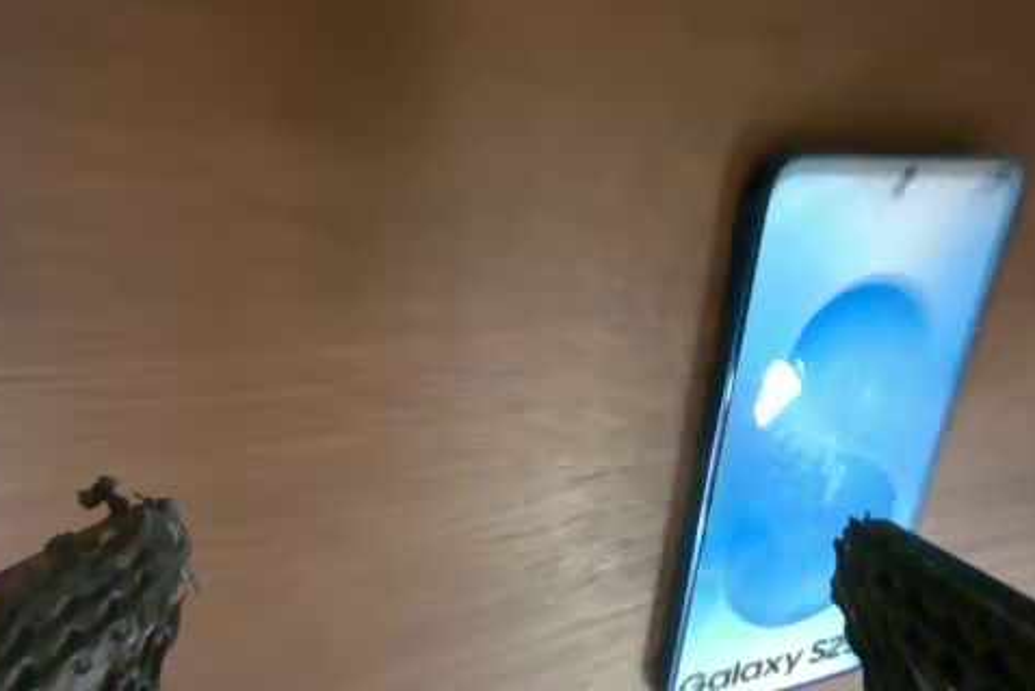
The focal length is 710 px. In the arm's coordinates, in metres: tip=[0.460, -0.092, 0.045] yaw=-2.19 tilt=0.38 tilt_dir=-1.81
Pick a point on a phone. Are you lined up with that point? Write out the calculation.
Phone: pixel (873, 235)
Spot straight below the gripper: (428, 391)
Error right in the picture ≈ 0.102 m
Error up in the picture ≈ 0.027 m
Picture right, in the arm's axes = (cos(yaw), sin(yaw)) = (cos(-2.19), sin(-2.19)) = (-0.580, -0.814)
Picture up, in the arm's axes = (-sin(yaw), cos(yaw)) = (0.814, -0.580)
Move = error right × picture right + error up × picture up = 0.102 × (-0.580, -0.814) + 0.027 × (0.814, -0.580) = (-0.037, -0.099) m
Goal = tip + move = (0.460, -0.092) + (-0.037, -0.099) = (0.423, -0.191) m
Distance to move = √((-0.037)² + (-0.099)²) = 0.106 m
Lined up (within 0.02 m)? 0.106 ≥ 0.02, so no
